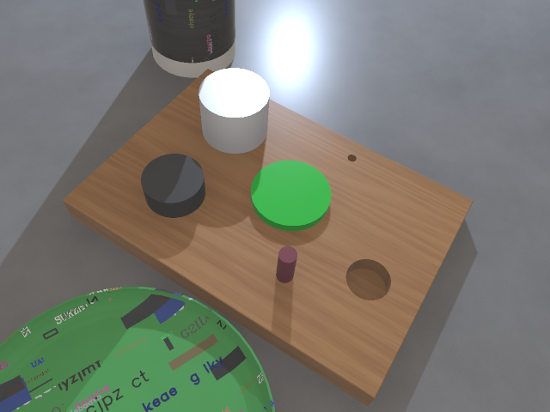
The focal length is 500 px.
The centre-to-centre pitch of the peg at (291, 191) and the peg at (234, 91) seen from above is 6.8 centimetres.
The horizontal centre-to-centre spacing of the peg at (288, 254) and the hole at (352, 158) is 10.1 centimetres.
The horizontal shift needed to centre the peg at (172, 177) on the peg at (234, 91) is 6.6 centimetres.
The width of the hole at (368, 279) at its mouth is 2.6 centimetres.
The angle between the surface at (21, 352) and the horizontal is 33 degrees.
